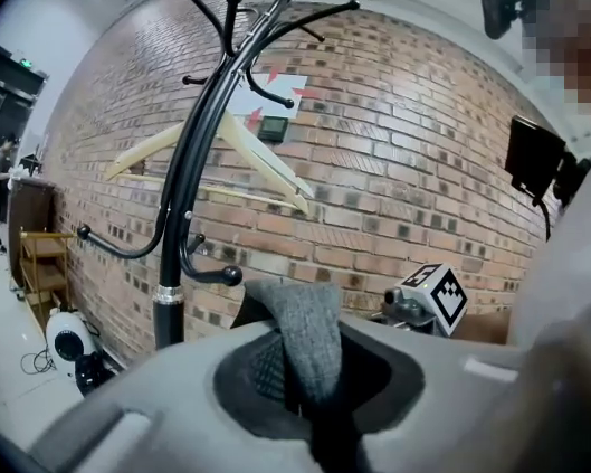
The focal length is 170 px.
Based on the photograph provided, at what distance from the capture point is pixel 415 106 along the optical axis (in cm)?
45.4

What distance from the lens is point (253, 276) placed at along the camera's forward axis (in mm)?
520

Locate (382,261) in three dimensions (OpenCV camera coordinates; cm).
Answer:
(26.7, 7.7, 47.5)

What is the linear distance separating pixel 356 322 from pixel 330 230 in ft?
1.38

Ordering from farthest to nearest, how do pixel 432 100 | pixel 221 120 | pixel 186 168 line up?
pixel 432 100 > pixel 221 120 > pixel 186 168

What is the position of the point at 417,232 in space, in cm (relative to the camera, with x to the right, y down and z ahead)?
(39.0, -1.4, 46.1)

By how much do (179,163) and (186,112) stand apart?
62.5 cm

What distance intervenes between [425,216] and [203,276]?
1.987ft

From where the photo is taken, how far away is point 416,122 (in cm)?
45.5

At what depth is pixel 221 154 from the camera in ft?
1.75

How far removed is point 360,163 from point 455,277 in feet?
1.43

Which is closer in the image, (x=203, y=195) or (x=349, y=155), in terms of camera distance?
(x=349, y=155)

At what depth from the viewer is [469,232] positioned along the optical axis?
1.427 ft

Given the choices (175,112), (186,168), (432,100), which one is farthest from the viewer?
(175,112)

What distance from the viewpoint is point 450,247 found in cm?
44.6

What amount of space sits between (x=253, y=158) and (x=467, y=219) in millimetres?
726

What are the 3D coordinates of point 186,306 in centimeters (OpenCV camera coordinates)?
(-41.4, 26.1, 55.8)

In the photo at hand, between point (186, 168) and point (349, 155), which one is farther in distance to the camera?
point (349, 155)

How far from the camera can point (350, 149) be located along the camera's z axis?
1.587ft

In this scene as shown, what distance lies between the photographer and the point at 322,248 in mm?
495

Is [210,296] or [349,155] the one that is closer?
[349,155]

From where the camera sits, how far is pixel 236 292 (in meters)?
0.53

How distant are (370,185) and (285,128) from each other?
1.092 ft
